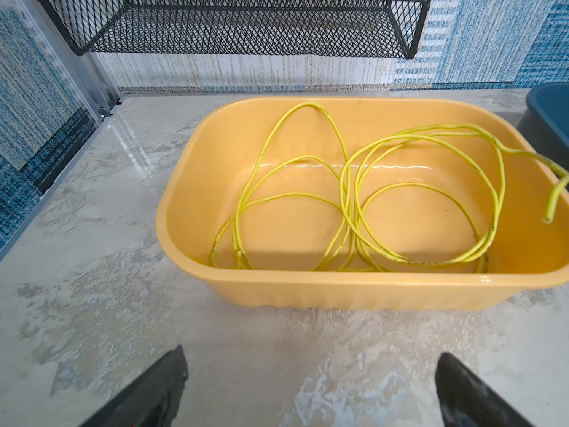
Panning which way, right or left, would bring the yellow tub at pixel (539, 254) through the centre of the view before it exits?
right
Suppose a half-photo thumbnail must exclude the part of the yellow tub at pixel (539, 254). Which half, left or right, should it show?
left
